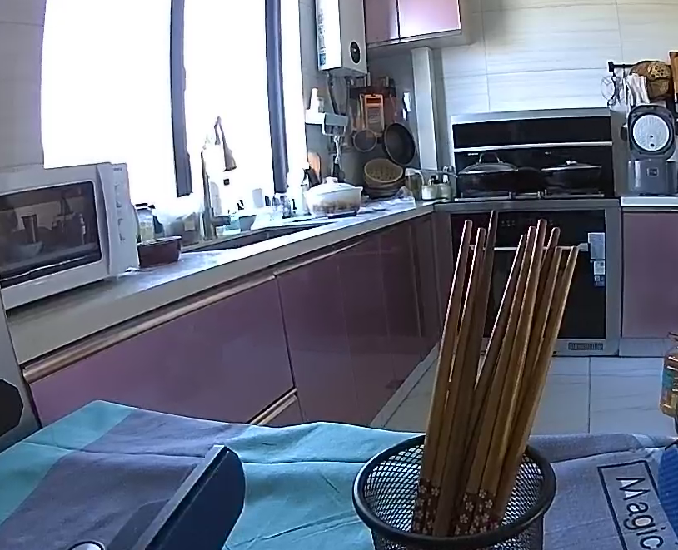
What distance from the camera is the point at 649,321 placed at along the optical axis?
2.179 metres

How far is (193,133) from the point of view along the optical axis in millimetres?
2044

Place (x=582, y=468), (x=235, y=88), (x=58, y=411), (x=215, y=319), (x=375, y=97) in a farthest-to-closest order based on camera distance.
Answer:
(x=375, y=97), (x=235, y=88), (x=215, y=319), (x=58, y=411), (x=582, y=468)

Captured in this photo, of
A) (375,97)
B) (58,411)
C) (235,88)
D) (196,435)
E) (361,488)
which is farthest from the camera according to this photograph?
(375,97)

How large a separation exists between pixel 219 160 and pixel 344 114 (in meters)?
1.427

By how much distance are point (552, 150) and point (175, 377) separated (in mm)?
2347

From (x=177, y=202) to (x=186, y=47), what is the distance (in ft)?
2.436

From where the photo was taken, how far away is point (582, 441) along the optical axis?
0.357 m

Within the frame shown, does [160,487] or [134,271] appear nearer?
[160,487]

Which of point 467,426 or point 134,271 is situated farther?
point 134,271

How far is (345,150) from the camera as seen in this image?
2.928m

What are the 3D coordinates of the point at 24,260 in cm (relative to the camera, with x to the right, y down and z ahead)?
(-62.0, -3.8, 86.3)

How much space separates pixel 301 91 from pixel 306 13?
47.4cm

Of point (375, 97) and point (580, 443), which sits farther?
point (375, 97)

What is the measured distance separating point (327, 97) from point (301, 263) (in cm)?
162.1

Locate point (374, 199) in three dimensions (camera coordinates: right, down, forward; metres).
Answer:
(0.195, -0.431, 2.902)

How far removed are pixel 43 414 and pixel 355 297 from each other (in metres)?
1.226

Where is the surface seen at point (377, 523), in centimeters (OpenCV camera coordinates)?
(1.2, 9.6, 18.3)

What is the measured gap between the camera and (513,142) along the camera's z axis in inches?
107.19

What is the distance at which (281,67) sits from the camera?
2.568m

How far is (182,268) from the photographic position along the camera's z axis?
1124 millimetres

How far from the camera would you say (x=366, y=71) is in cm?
290.6

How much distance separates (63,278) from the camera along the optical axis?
93.6 cm
